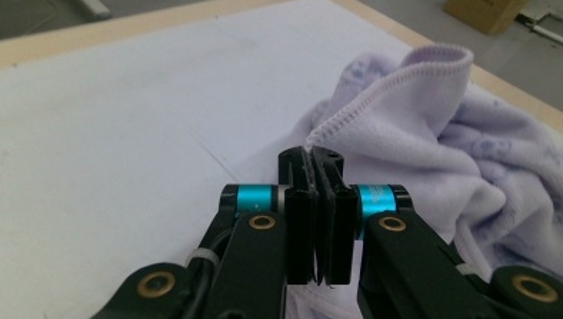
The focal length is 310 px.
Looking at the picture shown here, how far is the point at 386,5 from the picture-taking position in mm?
2290

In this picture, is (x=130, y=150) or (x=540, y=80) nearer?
(x=130, y=150)

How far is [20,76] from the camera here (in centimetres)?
23.8

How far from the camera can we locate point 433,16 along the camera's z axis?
2321 mm

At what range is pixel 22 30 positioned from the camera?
1.273m

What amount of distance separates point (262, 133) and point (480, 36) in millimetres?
2630

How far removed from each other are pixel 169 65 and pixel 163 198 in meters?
0.146

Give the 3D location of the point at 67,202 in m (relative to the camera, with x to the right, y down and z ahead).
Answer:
(-0.126, 0.025, 0.180)

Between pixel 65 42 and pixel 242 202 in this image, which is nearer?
pixel 242 202

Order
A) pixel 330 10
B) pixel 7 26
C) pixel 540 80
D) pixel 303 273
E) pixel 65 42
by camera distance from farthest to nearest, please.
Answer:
1. pixel 540 80
2. pixel 7 26
3. pixel 330 10
4. pixel 65 42
5. pixel 303 273

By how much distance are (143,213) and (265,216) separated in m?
0.137

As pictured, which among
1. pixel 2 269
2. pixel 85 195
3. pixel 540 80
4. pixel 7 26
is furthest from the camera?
pixel 540 80

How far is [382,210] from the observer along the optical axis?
78 mm

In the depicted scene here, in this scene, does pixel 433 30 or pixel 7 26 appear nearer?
pixel 7 26

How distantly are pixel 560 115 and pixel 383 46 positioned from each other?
254 millimetres

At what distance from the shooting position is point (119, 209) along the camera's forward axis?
0.605 ft

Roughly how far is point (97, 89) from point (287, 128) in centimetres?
15.7

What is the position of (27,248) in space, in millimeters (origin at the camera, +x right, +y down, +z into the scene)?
(-133, 47, 160)

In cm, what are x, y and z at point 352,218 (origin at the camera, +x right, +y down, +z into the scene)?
(1.8, 1.5, 7.9)

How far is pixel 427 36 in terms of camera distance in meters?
2.070

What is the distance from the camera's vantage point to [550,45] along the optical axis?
7.965ft

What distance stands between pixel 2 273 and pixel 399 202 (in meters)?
0.188

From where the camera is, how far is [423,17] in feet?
7.441
